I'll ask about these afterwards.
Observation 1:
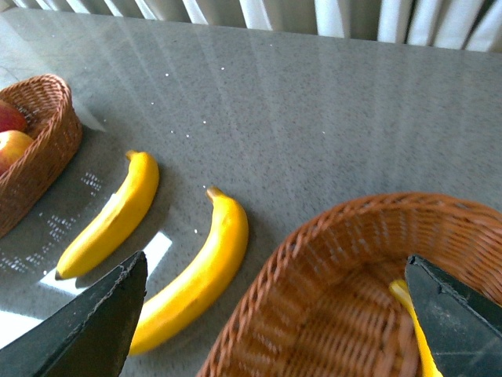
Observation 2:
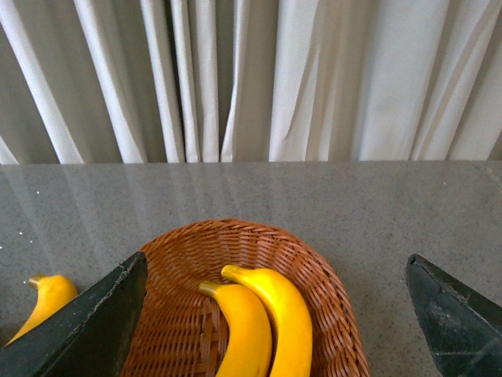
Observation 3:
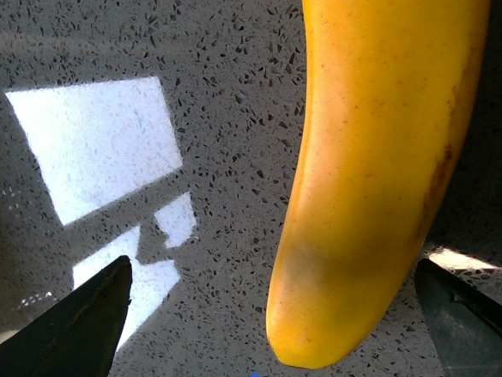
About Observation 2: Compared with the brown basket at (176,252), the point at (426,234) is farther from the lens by 8.9 centimeters.
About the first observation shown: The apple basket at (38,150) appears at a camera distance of 40.6 centimeters.
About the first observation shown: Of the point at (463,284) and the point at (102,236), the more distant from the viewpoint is the point at (102,236).
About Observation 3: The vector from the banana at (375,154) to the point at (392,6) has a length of 2.9 centimeters.
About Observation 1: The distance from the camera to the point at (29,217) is 43.6 centimeters.
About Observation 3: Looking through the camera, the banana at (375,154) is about 7.5 centimeters away.
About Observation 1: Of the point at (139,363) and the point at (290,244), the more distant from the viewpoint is the point at (139,363).
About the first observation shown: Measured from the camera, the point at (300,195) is 34.9 centimeters away.
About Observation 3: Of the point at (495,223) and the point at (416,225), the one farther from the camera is the point at (495,223).
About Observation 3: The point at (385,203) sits 7.8 centimeters from the camera.
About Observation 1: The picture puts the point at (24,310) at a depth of 35.6 centimeters.
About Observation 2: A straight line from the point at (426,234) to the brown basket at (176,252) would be 34.6 centimeters long.
